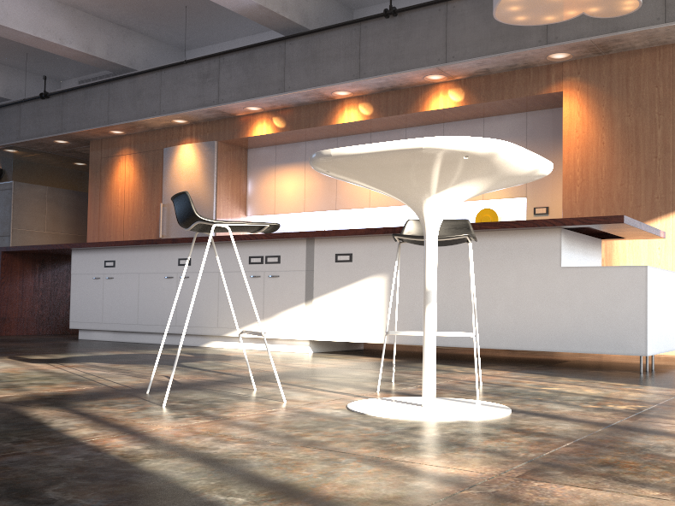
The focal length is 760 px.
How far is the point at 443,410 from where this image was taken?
2.76 meters

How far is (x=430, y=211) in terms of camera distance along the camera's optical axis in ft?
9.39

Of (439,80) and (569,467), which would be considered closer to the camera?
(569,467)

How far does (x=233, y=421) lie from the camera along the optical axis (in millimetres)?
2490

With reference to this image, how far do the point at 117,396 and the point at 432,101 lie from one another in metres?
5.59

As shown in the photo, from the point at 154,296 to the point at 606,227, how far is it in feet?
13.6

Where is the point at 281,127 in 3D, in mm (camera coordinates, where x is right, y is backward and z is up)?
(-670, -9105, 1490)

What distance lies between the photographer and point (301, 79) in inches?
328

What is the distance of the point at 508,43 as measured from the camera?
22.7 ft

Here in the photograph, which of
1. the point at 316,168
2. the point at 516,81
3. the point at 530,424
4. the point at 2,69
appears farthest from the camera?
the point at 2,69

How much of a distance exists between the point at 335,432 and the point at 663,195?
5.18 metres

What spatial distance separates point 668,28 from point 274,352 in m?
4.19

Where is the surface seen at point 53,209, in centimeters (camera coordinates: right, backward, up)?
(-439, -1193, 66)

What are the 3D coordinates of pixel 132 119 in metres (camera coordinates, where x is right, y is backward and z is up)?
(-2.64, -9.93, 1.72)

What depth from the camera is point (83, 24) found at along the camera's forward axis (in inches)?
378

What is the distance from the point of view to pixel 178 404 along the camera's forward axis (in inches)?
114

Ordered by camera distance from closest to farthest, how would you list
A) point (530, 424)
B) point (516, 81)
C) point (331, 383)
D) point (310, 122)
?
1. point (530, 424)
2. point (331, 383)
3. point (516, 81)
4. point (310, 122)

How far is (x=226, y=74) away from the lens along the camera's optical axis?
900 centimetres

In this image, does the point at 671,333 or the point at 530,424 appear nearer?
the point at 530,424

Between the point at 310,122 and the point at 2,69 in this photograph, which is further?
the point at 2,69

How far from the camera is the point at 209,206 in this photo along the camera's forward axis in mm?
9653

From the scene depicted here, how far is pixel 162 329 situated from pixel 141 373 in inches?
113

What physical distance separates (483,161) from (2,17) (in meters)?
7.83
